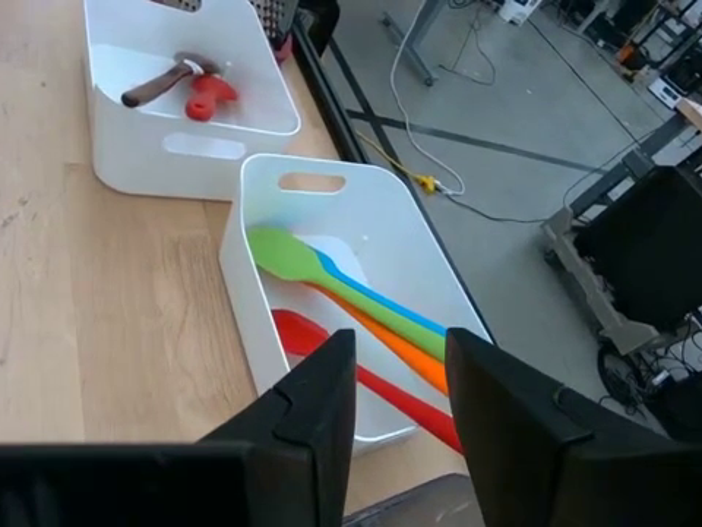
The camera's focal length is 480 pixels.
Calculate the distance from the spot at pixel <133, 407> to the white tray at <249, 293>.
91 mm.

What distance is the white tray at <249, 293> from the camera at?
299 mm.

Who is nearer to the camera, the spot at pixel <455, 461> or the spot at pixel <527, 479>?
The spot at pixel <527, 479>.

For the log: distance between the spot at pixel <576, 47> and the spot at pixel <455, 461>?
5836 mm.

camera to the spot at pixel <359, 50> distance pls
2707 mm.

